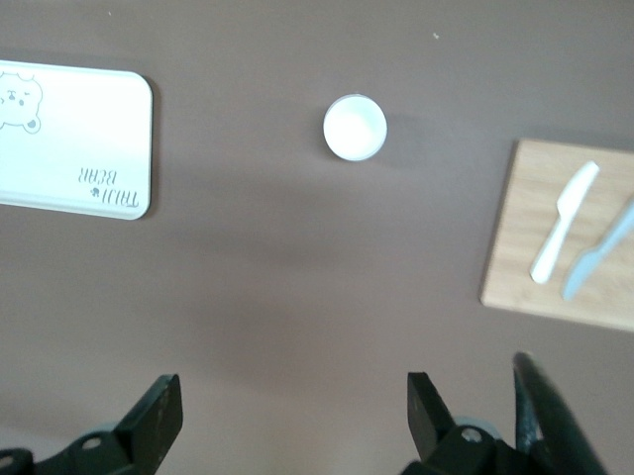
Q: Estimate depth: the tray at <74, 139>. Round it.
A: Estimated at 59 cm.
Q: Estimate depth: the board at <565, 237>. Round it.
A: Estimated at 53 cm.
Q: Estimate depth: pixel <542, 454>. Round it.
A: Estimated at 9 cm.
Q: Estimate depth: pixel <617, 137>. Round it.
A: Estimated at 51 cm.
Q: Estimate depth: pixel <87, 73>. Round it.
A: Estimated at 57 cm.
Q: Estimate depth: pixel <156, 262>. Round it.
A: Estimated at 62 cm.
